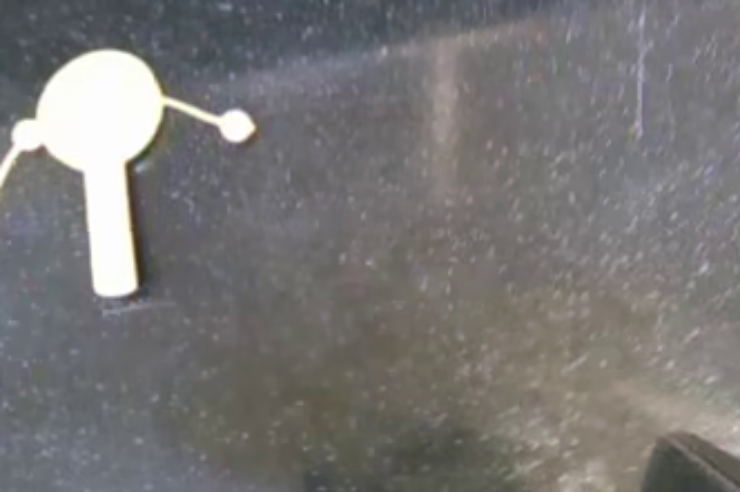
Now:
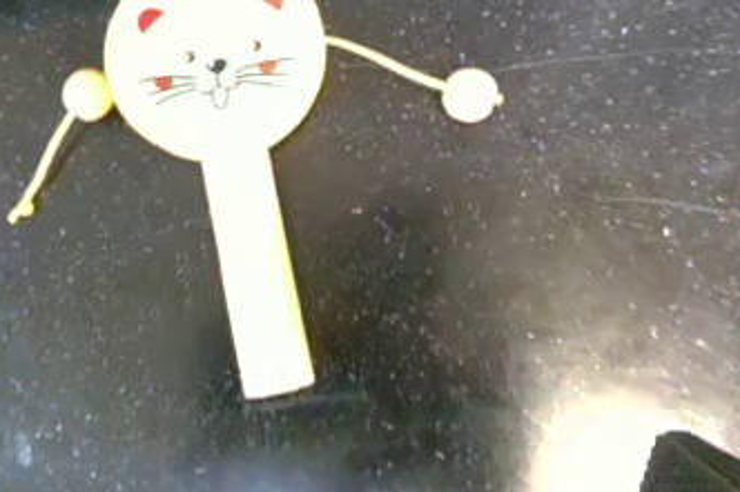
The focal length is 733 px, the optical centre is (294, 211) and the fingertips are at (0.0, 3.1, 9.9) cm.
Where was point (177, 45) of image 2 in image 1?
[75, 104]
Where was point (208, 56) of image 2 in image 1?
[90, 110]
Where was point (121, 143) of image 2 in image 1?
[47, 164]
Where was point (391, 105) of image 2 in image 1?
[197, 136]
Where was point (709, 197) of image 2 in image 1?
[376, 178]
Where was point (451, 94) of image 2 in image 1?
[224, 126]
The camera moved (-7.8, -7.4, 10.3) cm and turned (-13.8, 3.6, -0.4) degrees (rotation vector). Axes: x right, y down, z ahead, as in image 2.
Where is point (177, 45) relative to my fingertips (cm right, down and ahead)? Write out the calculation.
Same point in image 1: (75, 104)
Lens distortion: small
Corrected for the turn = (75, 104) rotated by (13.8, -3.6, 0.4) degrees = (8, -93)
Shift in x = 8 - 177 = -169 px
Pixels from centre = 8 - 294 = -286 px
Depth = (focal length × move right - pixels from centre × move ahead) / shift = (733 × (-7.8) - (-286) × 10.3) / (-169) = (-5717.4 - (-2945.8)) / (-169) = -2771.6 / (-169) = 16.4 cm
Right of the camera = (x - centre x) × depth / focal length = (177 - 294) × 16.4 / 733 = -2.6 cm
Down from the camera = (y - centre y) × depth / focal length = (45 - 211) × 16.4 / 733 = -3.7 cm
From the fingertips = (right, down, depth) - fingertips = (-2.6, -3.7, 16.4) - (0.0, 3.1, 9.9) = (-2.6, -6.8, 6.5) cm
Between the fingers? no
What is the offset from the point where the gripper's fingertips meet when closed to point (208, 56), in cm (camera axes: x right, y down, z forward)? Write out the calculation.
Same point in image 1: (90, 110)
Lens distortion: small
Corrected for the turn = (90, 110) rotated by (13.8, -3.6, 0.4) degrees = (25, -86)
Shift in x = 25 - 208 = -183 px
Pixels from centre = 25 - 294 = -269 px
Depth = (focal length × move right - pixels from centre × move ahead) / shift = (733 × (-7.8) - (-269) × 10.3) / (-183) = (-5717.4 - (-2770.7)) / (-183) = -2946.7 / (-183) = 16.1 cm
Right of the camera = (x - centre x) × depth / focal length = (208 - 294) × 16.1 / 733 = -1.9 cm
Down from the camera = (y - centre y) × depth / focal length = (56 - 211) × 16.1 / 733 = -3.4 cm
From the fingertips = (right, down, depth) - fingertips = (-1.9, -3.4, 16.1) - (0.0, 3.1, 9.9) = (-1.9, -6.5, 6.2) cm
Between the fingers? no
